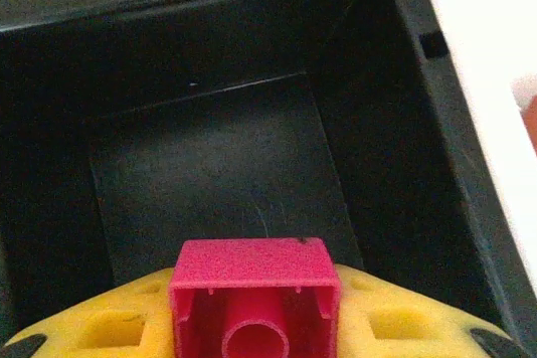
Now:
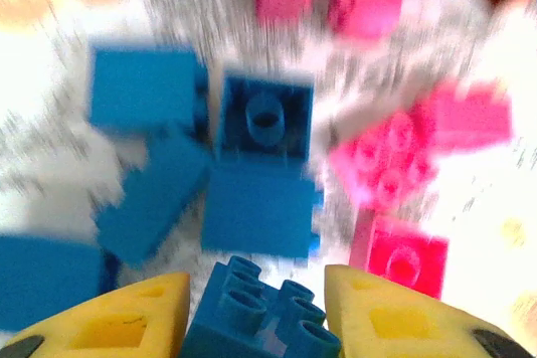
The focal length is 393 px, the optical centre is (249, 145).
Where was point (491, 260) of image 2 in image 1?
out of view
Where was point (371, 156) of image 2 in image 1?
out of view
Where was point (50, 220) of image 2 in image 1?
out of view
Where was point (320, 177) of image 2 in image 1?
out of view
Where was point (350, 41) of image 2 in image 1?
out of view
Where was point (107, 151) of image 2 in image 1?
out of view
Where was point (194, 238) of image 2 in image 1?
out of view
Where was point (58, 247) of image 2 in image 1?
out of view
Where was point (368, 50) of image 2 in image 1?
out of view
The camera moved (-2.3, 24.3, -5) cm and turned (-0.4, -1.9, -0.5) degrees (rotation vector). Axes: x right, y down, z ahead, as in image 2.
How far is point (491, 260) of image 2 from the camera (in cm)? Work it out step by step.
In image 1: out of view, so can't triangulate
Estimated depth: about 17.4 cm
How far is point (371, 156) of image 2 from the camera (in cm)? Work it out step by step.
In image 1: out of view, so can't triangulate
Estimated depth: about 15.6 cm
